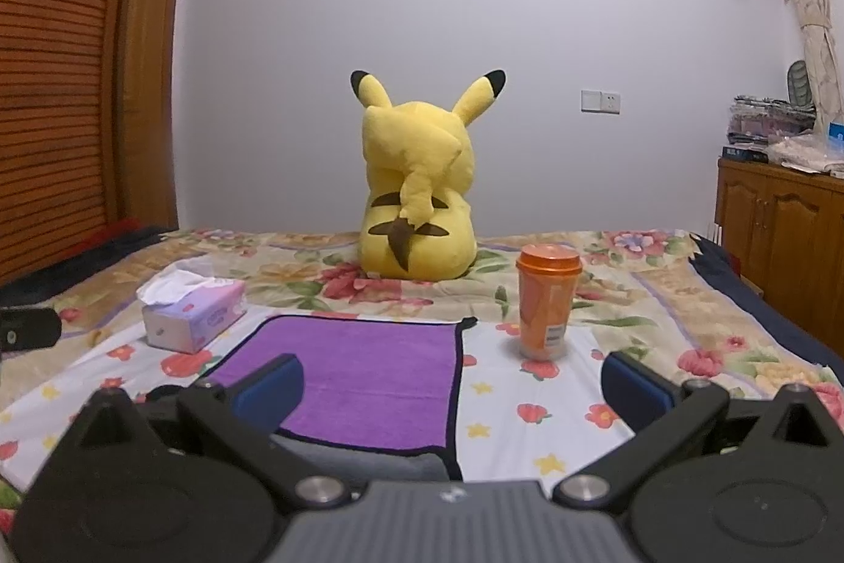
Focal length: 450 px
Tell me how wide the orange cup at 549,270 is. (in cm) 6.3 cm
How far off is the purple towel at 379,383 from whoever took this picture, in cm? 47.2 cm
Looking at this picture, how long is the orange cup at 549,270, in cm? 14.2 cm
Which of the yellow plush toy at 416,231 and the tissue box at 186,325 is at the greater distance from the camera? the yellow plush toy
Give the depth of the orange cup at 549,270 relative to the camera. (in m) 0.506 m
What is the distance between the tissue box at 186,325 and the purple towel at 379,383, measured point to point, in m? 0.261 m
